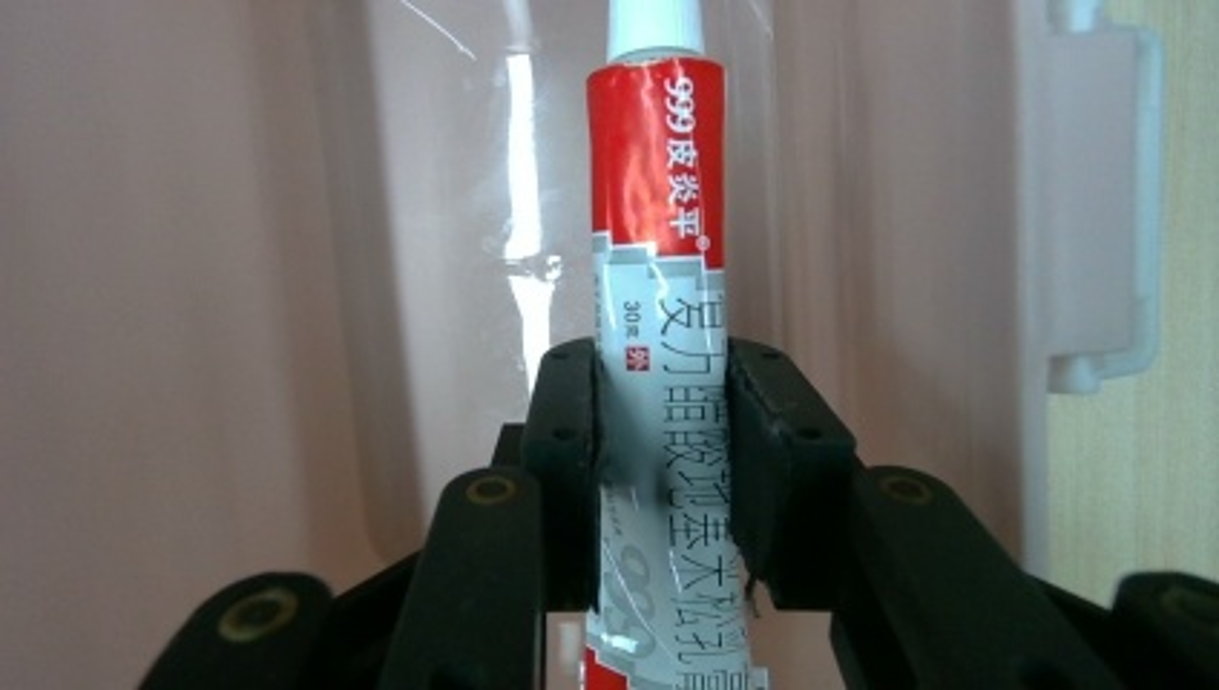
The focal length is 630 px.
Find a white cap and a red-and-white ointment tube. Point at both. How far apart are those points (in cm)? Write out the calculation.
White cap: at (665, 33), depth ≈ 9.2 cm
Red-and-white ointment tube: at (665, 625), depth ≈ 9.3 cm
Gap across the image ≈ 8.8 cm
Depth gap = 9.3 - 9.2 = 0.1 cm
Total distance = √(gap across the image² + depth gap²) = √(8.8² + 0.1²) = 8.8 cm
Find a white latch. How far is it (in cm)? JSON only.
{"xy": [1102, 58], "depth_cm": 6.0}
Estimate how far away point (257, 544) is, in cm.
16.4
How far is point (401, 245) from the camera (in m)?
0.202
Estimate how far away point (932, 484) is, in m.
0.071
